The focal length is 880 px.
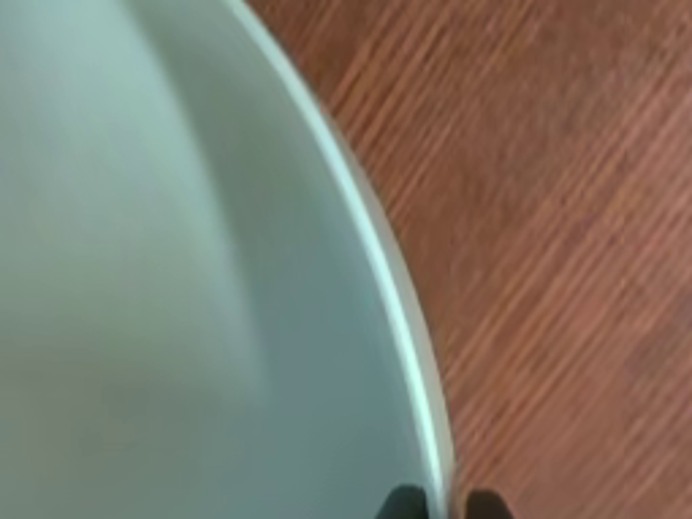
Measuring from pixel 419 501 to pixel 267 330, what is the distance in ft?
0.132

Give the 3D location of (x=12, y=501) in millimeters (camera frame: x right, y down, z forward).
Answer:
(-51, 37, 145)

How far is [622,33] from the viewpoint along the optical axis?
153mm

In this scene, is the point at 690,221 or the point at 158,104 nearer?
the point at 158,104

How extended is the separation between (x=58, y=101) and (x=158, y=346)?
0.130 feet

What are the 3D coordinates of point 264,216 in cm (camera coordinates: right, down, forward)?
(-1.1, -0.6, 12.3)

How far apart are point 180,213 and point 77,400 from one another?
0.110 ft

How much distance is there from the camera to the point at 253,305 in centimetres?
12.3

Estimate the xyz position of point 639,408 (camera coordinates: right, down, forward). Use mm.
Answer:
(58, 30, 171)

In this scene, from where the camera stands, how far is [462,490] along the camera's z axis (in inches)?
7.23

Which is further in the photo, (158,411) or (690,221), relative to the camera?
(690,221)

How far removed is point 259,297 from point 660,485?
0.327 feet

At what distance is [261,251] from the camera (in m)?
0.123

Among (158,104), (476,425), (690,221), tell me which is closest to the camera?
(158,104)

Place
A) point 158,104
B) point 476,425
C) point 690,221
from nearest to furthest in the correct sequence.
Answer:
1. point 158,104
2. point 690,221
3. point 476,425

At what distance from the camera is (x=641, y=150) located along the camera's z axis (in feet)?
0.517

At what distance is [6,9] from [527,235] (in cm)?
9.7

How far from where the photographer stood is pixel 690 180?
15.7cm

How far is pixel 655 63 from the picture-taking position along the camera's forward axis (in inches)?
6.02

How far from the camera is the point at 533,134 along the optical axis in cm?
16.2

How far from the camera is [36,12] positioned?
13.5cm

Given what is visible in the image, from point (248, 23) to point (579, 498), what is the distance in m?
0.115

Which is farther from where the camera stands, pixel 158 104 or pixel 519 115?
pixel 519 115
